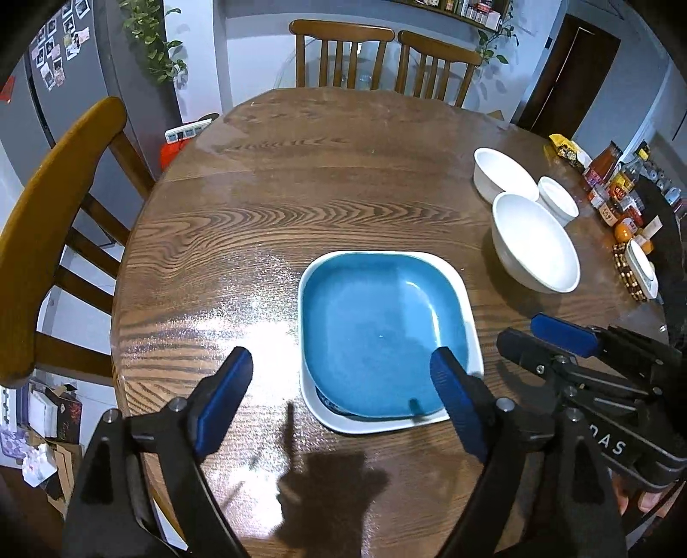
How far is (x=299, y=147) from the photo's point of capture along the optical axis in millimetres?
339

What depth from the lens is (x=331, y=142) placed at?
1.158 feet

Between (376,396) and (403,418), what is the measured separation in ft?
0.09

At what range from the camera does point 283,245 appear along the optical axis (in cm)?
25.3

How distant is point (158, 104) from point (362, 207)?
1.20 meters

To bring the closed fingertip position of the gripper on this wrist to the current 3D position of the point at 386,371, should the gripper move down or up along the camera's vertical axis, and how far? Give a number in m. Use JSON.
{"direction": "down", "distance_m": 0.035}

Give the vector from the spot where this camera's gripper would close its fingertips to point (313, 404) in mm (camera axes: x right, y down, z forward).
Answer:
(-21, 47, 29)

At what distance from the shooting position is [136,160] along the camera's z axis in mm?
313

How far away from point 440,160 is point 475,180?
2.75 inches

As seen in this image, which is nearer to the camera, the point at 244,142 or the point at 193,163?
the point at 193,163

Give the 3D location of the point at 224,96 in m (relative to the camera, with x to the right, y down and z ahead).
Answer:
(-0.594, -0.908, 0.964)

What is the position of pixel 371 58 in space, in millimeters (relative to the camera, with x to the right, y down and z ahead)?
(122, -1048, 909)

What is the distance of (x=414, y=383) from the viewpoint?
189 millimetres

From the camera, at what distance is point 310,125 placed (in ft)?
1.24

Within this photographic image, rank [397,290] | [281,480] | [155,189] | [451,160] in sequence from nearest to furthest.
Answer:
1. [281,480]
2. [397,290]
3. [155,189]
4. [451,160]

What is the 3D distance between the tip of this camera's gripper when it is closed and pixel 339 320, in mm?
76

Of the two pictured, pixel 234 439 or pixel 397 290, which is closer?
pixel 234 439

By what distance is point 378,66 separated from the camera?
852 millimetres

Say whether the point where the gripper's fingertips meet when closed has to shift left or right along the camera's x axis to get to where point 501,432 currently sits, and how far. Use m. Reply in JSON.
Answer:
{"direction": "right", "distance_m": 0.049}

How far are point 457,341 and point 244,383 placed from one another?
0.16m

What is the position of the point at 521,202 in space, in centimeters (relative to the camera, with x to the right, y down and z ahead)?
(22.4, -9.9, 27.2)

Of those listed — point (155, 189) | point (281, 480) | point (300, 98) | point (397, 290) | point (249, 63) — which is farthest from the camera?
point (249, 63)

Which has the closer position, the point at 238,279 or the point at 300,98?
the point at 238,279

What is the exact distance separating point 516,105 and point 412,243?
1.75m

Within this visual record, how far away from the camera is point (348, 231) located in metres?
0.27

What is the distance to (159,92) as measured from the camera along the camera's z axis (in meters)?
0.71

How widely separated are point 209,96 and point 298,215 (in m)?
1.17
